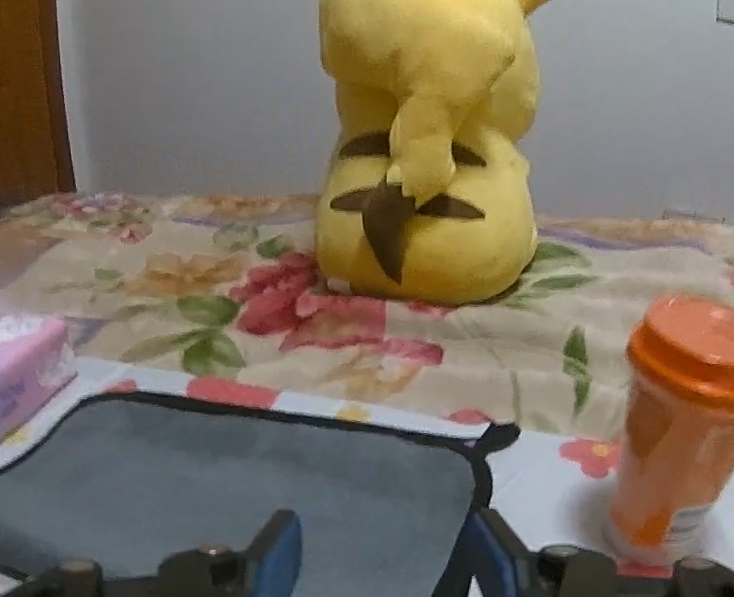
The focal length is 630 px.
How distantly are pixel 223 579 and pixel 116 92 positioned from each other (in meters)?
2.00

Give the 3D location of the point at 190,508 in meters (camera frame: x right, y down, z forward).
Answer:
(-0.103, 0.119, 0.335)

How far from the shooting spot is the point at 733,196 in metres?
1.46

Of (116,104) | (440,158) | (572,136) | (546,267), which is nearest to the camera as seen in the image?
(440,158)

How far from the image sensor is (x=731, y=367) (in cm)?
24.2

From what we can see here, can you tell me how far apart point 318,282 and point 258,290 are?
0.234ft

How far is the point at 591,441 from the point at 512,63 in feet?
1.21

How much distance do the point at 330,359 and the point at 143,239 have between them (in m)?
0.45

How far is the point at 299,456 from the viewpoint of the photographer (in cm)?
38.6

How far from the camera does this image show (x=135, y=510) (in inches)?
12.96

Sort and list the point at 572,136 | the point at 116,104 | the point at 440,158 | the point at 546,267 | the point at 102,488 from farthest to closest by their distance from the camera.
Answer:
the point at 116,104, the point at 572,136, the point at 546,267, the point at 440,158, the point at 102,488

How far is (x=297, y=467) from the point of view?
37.7 centimetres

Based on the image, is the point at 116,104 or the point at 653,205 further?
the point at 116,104

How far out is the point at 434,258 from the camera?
0.61 meters

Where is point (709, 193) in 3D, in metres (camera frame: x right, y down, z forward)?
(0.911, -0.307, 1.483)

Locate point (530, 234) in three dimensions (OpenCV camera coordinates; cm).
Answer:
(18.6, -7.6, 69.4)

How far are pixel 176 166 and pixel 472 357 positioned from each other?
5.058ft

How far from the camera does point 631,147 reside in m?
1.50

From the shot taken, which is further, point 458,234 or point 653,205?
point 653,205

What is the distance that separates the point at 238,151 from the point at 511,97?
128.7cm

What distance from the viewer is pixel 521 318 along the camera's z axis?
615 millimetres

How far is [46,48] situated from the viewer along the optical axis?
5.553ft
